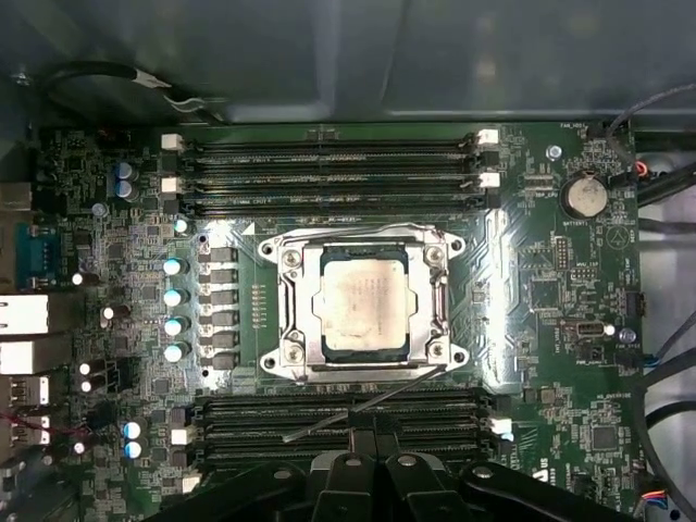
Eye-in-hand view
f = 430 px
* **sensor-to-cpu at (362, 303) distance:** 21 centimeters
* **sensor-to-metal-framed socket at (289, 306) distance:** 21 centimeters
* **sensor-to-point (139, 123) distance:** 21 centimeters
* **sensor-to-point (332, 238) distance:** 22 centimeters
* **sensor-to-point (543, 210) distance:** 22 centimeters
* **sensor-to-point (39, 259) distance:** 20 centimeters
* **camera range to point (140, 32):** 14 centimeters
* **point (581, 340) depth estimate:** 22 centimeters
